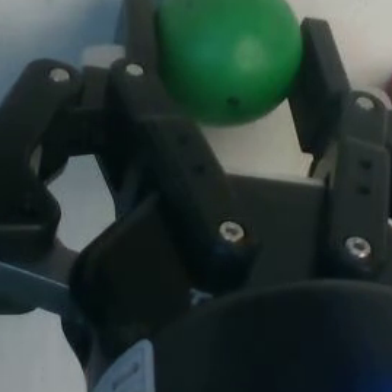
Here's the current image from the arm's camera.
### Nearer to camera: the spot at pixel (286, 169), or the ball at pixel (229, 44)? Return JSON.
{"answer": "ball at pixel (229, 44)"}

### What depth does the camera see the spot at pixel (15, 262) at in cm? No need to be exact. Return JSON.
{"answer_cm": 15}

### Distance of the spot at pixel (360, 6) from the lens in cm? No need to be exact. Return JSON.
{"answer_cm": 28}

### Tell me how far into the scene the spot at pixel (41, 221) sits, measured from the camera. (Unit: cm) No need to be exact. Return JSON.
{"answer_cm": 15}

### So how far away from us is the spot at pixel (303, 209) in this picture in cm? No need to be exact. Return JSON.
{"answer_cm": 16}

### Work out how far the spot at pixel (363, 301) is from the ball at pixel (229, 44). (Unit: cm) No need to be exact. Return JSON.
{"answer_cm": 11}

